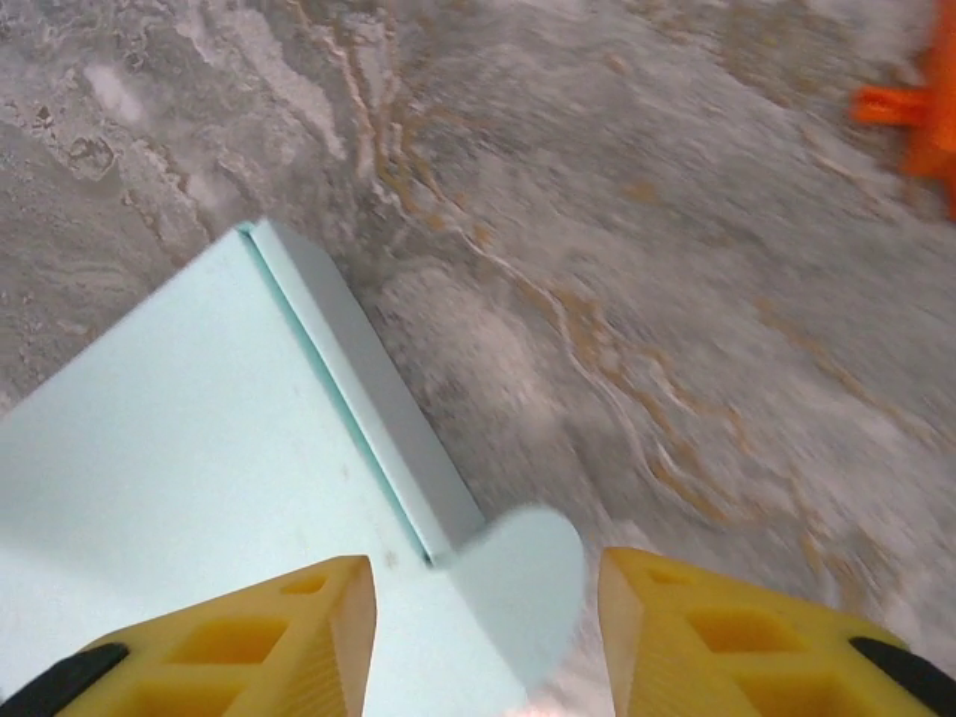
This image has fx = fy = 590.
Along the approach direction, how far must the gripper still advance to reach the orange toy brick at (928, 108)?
8.5 cm.

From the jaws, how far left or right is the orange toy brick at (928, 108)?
11.0 cm to the right.

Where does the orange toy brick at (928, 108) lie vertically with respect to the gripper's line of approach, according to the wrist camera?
6.7 cm up.

